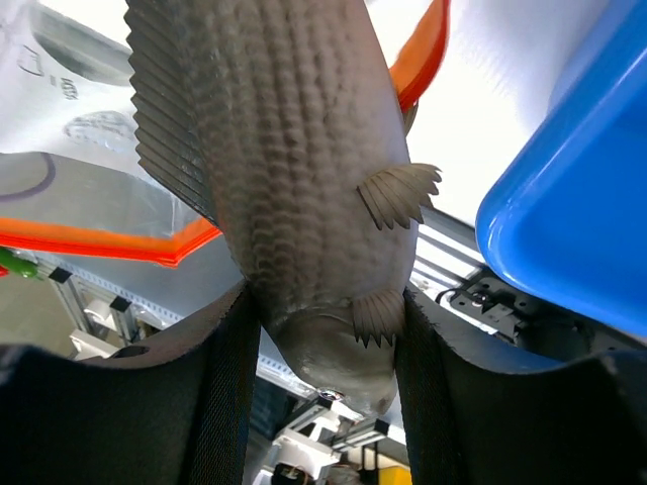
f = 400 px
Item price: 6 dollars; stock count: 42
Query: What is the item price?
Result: The item price is 6 dollars.
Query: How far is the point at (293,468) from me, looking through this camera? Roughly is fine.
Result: 92 cm
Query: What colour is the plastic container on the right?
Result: The container is blue.
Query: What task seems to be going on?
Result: The gripper seems to be moving a toy fish, perhaps to or from a bag or tray.
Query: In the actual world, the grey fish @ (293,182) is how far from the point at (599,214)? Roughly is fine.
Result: 19 cm
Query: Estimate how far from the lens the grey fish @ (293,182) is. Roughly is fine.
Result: 10 cm
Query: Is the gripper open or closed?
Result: It is partly closed, with its fingers gripping an object.
